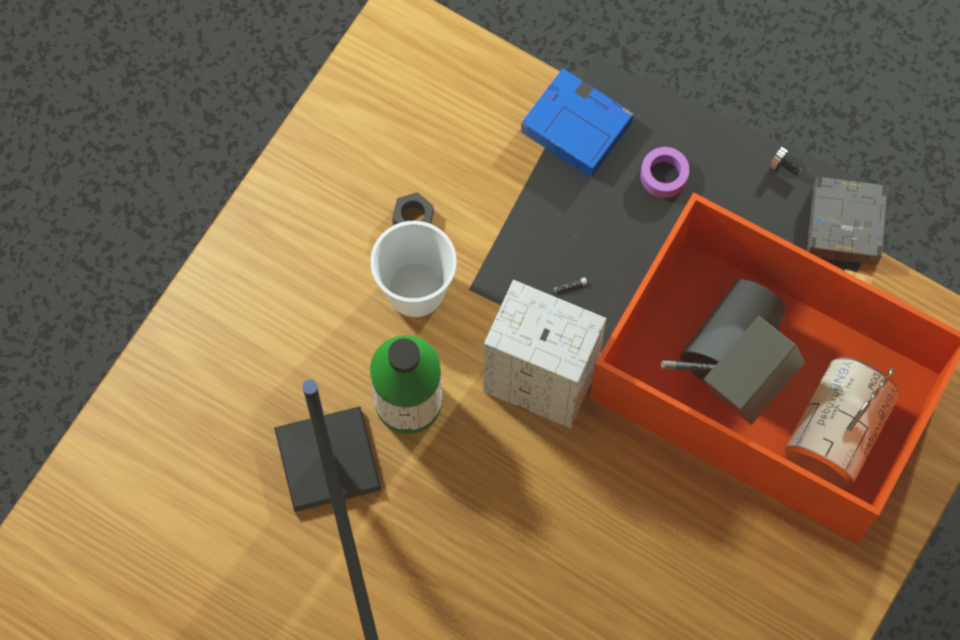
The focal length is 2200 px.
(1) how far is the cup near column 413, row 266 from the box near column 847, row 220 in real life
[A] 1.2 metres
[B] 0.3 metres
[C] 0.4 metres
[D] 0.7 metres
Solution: [C]
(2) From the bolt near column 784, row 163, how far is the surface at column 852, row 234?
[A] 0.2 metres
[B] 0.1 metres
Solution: [B]
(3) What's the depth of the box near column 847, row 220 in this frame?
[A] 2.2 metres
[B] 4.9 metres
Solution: [A]
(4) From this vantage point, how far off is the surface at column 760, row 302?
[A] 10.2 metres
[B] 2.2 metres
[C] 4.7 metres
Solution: [B]
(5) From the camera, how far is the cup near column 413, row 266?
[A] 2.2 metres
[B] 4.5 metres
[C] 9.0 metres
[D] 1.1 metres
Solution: [A]
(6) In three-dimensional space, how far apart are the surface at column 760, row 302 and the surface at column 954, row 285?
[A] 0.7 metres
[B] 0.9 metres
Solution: [B]
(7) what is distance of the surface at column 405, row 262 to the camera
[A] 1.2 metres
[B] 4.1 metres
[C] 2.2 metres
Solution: [C]
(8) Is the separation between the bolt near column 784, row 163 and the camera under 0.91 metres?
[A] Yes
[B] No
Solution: [B]
